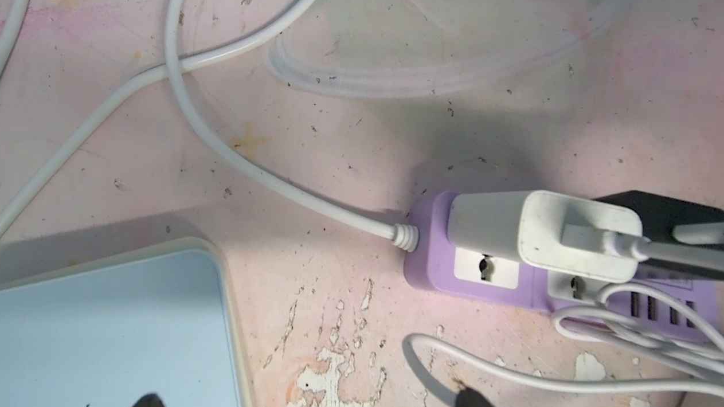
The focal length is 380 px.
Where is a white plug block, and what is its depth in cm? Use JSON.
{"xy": [529, 238], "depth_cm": 13.5}
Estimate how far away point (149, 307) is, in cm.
17.3
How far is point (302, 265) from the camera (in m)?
0.21
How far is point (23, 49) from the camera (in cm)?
22.0
